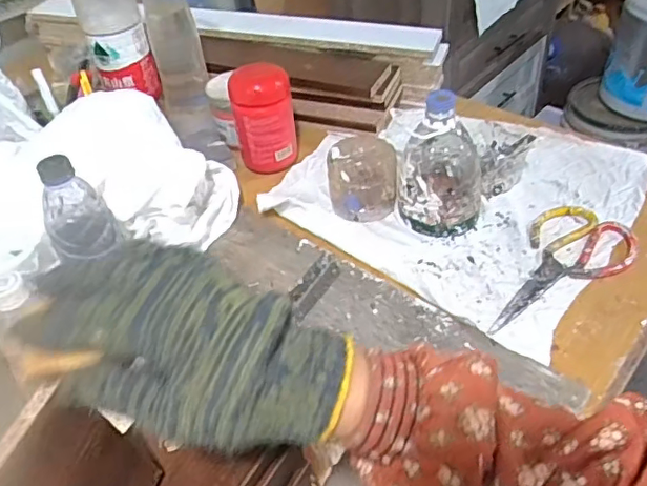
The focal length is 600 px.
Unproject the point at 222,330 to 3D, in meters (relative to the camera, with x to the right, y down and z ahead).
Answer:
(-0.046, 0.040, 0.275)

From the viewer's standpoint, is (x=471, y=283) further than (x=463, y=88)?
No

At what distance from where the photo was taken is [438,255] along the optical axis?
757 mm

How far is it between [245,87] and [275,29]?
29.8 centimetres

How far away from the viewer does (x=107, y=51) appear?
91.3 cm

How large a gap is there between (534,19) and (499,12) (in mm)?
560

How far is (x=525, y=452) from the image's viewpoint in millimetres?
285

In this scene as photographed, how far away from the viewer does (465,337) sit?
643 millimetres

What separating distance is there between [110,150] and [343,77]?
385 mm

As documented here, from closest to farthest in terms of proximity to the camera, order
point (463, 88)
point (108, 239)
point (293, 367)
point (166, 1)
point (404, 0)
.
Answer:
point (293, 367)
point (108, 239)
point (166, 1)
point (404, 0)
point (463, 88)

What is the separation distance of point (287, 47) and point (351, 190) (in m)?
0.387

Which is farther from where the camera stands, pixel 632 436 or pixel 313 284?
pixel 313 284

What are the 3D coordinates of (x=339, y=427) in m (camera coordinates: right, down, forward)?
(0.008, 0.088, 0.289)

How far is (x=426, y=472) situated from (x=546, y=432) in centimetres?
6.5

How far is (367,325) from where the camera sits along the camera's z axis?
668 millimetres

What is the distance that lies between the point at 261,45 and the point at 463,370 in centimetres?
86.5

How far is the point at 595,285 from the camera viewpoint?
71.8 cm

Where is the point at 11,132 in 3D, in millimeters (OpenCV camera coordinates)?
(-423, -150, 819)

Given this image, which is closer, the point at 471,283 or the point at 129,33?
the point at 471,283

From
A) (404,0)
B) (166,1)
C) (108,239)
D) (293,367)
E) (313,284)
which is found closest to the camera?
(293,367)

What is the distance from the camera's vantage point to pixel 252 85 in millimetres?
830

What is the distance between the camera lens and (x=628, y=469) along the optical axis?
0.280 m

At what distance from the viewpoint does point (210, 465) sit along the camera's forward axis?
0.351m
